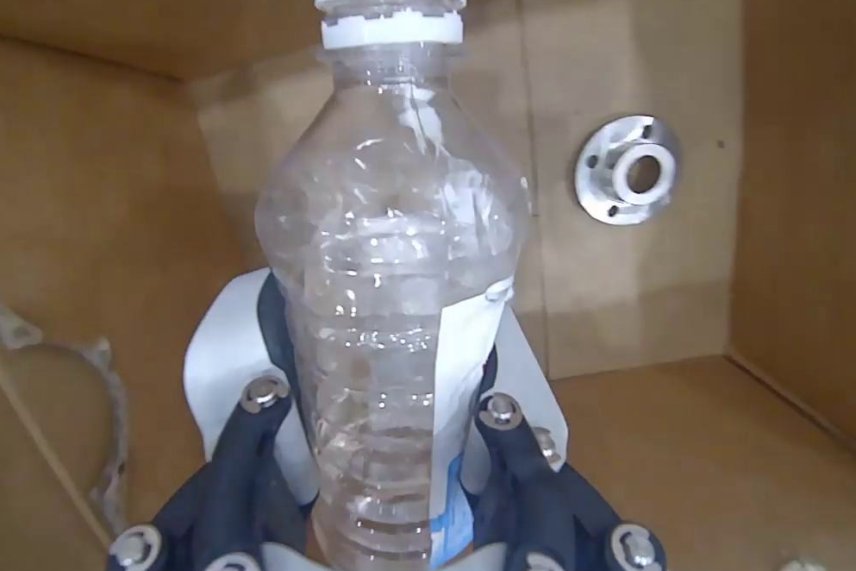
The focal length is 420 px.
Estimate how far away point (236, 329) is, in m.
0.103
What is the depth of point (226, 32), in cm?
16.8
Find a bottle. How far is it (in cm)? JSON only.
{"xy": [391, 222], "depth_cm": 8.2}
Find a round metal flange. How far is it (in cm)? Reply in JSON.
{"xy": [625, 172], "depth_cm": 20.9}
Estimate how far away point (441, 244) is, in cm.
8.3
